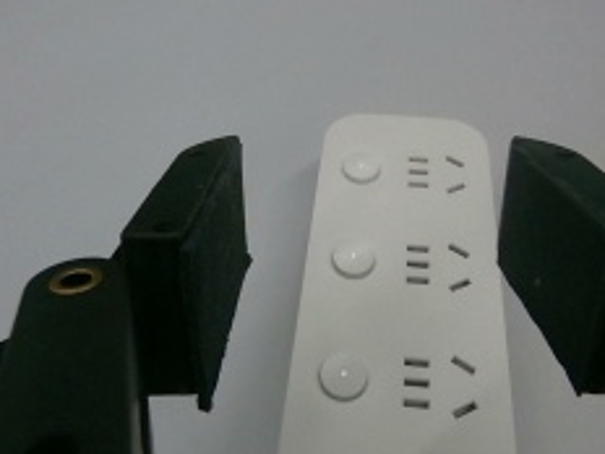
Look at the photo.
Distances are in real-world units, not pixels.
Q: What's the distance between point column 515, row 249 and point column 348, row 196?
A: 11.5 centimeters
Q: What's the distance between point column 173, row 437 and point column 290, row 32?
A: 23.2 centimeters
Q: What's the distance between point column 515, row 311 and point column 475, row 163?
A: 6.0 centimeters
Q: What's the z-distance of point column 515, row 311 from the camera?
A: 21.6 centimeters
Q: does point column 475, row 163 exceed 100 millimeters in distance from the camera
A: yes
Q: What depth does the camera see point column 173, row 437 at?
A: 19.7 centimeters
